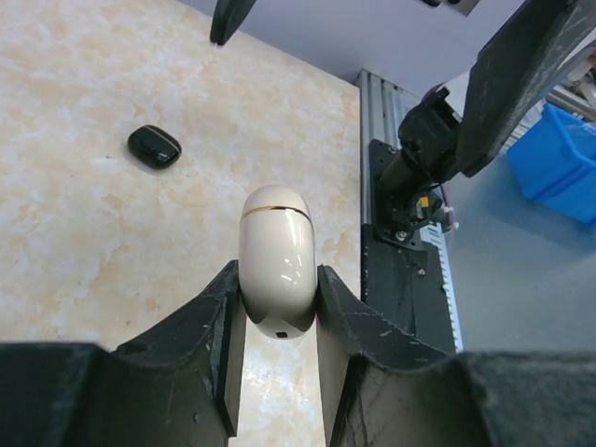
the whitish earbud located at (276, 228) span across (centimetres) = 2.2
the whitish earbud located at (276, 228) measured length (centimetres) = 4.5
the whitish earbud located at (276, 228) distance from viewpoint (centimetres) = 11.2
